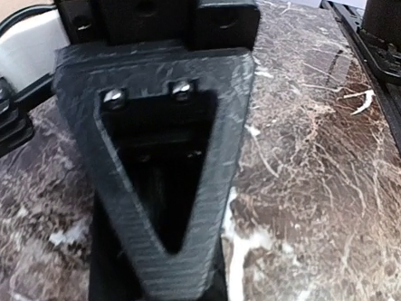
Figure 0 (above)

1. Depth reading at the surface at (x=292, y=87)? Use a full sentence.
Measured from the camera, the surface at (x=292, y=87) is 23 centimeters away.
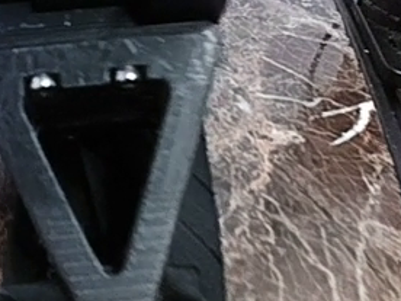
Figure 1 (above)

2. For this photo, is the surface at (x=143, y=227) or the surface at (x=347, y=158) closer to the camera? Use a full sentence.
Of the surface at (x=143, y=227) and the surface at (x=347, y=158), the shallower in depth is the surface at (x=143, y=227).
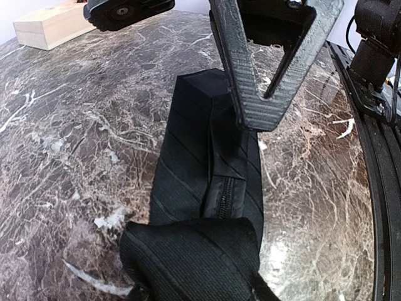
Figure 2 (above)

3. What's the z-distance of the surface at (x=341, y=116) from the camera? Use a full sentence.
The camera sees the surface at (x=341, y=116) at a depth of 20 centimeters.
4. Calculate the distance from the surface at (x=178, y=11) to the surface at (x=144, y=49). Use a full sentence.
From the surface at (x=178, y=11) to the surface at (x=144, y=49) it is 25 centimeters.
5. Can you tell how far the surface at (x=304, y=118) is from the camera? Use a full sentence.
Along the camera's viewing axis, the surface at (x=304, y=118) is 19 centimeters out.
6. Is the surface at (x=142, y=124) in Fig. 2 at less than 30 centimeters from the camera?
yes
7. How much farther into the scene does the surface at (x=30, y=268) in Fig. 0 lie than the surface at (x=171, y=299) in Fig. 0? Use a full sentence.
The distance from the camera to the surface at (x=30, y=268) in Fig. 0 minus the distance to the surface at (x=171, y=299) in Fig. 0 comes out to 3 centimeters.
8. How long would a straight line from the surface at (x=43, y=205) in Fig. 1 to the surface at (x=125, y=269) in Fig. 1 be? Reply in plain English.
Straight-line distance, the surface at (x=43, y=205) in Fig. 1 to the surface at (x=125, y=269) in Fig. 1: 2 centimeters.
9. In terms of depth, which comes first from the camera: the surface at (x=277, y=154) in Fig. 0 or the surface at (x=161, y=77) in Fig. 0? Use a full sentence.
Depth-wise, of the surface at (x=277, y=154) in Fig. 0 and the surface at (x=161, y=77) in Fig. 0, the nearer is the surface at (x=161, y=77) in Fig. 0.
